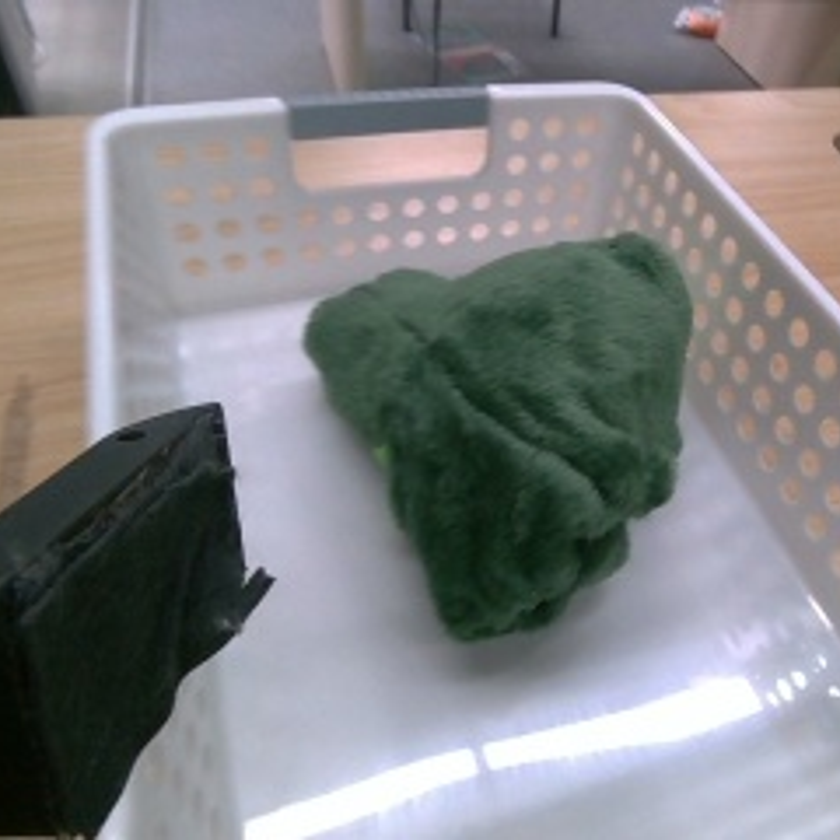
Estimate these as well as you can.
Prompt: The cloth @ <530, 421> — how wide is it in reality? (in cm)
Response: That'd be about 10.7 cm.

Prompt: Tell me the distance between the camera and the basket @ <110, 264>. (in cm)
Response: About 20.7 cm from the camera.

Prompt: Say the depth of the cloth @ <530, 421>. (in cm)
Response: Approximately 19.7 cm.

